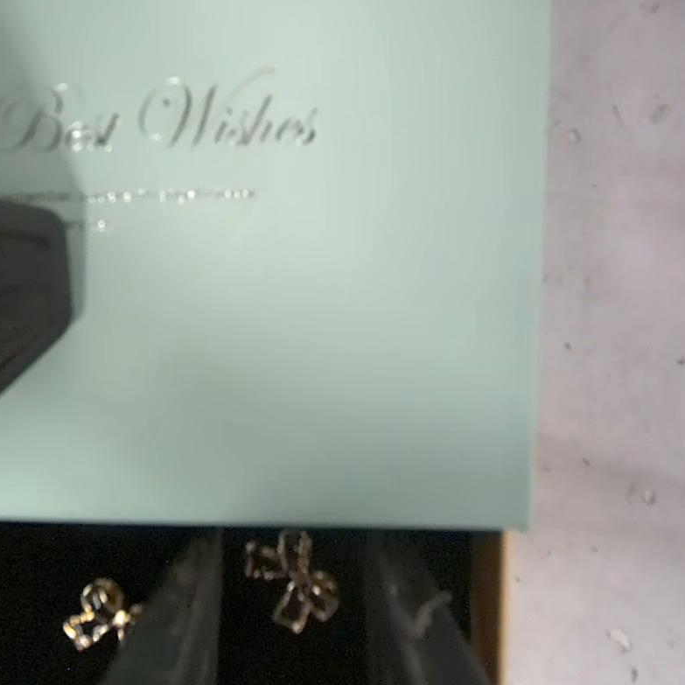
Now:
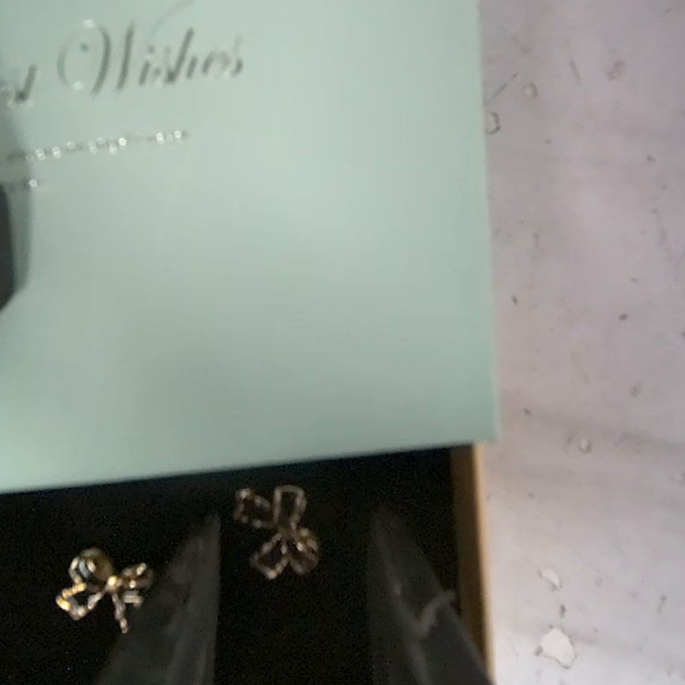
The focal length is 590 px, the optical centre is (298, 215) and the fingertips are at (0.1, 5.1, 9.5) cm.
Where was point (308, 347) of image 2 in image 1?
[358, 404]
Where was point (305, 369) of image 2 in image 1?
[356, 426]
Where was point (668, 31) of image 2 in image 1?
out of view
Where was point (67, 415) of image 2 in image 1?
[113, 452]
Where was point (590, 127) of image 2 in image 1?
[636, 170]
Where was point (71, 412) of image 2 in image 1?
[117, 449]
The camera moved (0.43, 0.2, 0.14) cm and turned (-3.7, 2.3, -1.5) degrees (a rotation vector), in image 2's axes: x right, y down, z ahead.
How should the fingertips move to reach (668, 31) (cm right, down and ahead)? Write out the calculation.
In image 1: out of view, so can't triangulate
Depth by eye ≈ 9.9 cm
Right of the camera ≈ 6.3 cm
Down from the camera ≈ -2.9 cm
From the fingertips = (right, down, depth) - fingertips = (6.3, -2.9, 9.9) - (0.1, 5.1, 9.5) = (6.2, -8.0, 0.4) cm
If I closed now, would that point be between the fingertips? no
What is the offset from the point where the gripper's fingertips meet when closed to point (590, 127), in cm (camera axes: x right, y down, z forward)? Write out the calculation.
In image 1: (636, 170)
Lens distortion: small
Without the rotation = (636, 170) rotated by (3.7, -2.3, 1.5) degrees = (609, 141)
Disparity in x = 609 - 590 = 19 px
Pixels from centre = 609 - 298 = 311 px
Depth = (focal length · move right - pixels from centre · move ahead) / disparity = (590 · 0.43 - 311 · 0.14) / 19 = (253.7 - 43.54) / 19 = 210.16 / 19 = 11.1 cm
Right of the camera = (x - centre x) · depth / focal length = (590 - 298) · 11.1 / 590 = 5.5 cm
Down from the camera = (y - centre y) · depth / focal length = (127 - 215) · 11.1 / 590 = -1.7 cm
From the fingertips = (right, down, depth) - fingertips = (5.5, -1.7, 11.1) - (0.1, 5.1, 9.5) = (5.4, -6.8, 1.6) cm
If I closed now, would that point be between the fingertips? no
